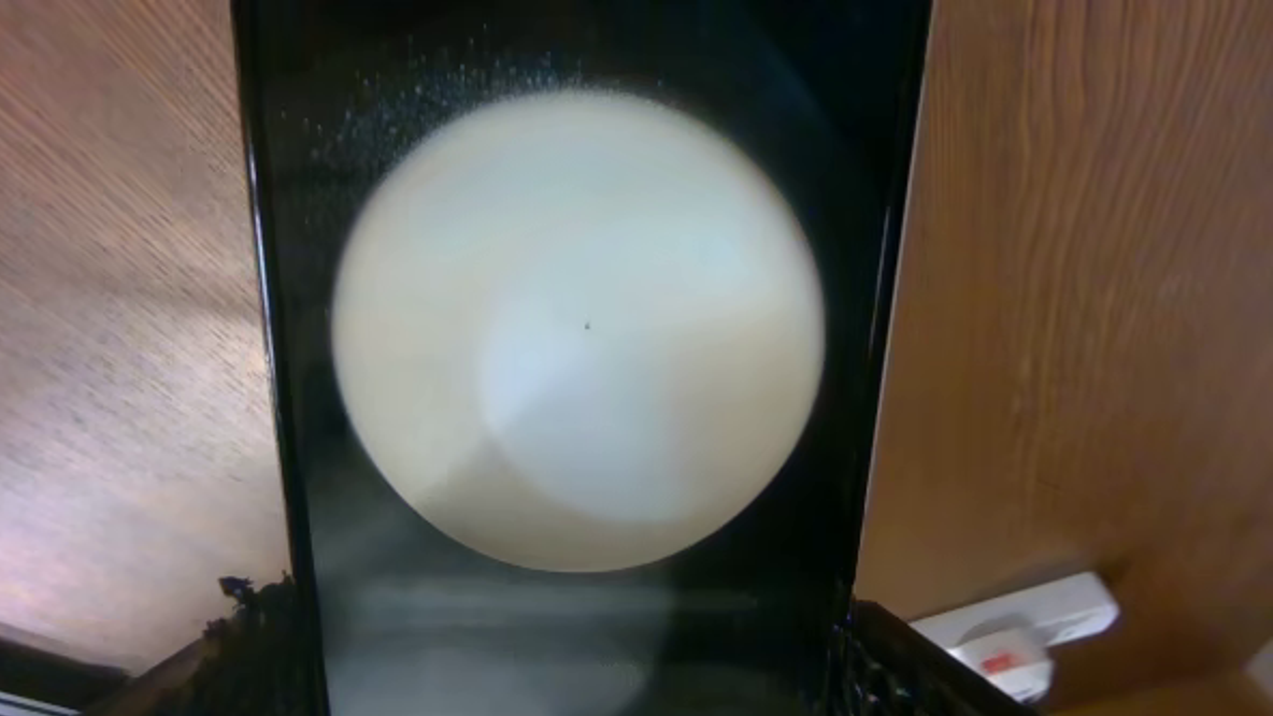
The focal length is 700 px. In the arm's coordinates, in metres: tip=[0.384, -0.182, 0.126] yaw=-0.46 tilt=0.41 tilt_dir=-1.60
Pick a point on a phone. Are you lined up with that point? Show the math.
Phone: pixel (639, 667)
Where the gripper would land: (579, 635)
Error right in the picture ~ 0.007 m
Error up in the picture ~ 0.000 m
Picture right, in the arm's axes = (cos(yaw), sin(yaw)) = (cos(-0.46), sin(-0.46)) = (0.896, -0.444)
Picture up, in the arm's axes = (-sin(yaw), cos(yaw)) = (0.444, 0.896)
Move = error right * picture right + error up * picture up = 0.007 * (0.896, -0.444) + 0.000 * (0.444, 0.896) = (0.006, -0.003) m
Target = tip + move = (0.384, -0.182) + (0.006, -0.003) = (0.390, -0.185) m
Distance to move = sqrt(0.006**2 + (-0.003)**2) = 0.007 m
Lined up (within 0.02 m)? 0.007 < 0.02, so yes
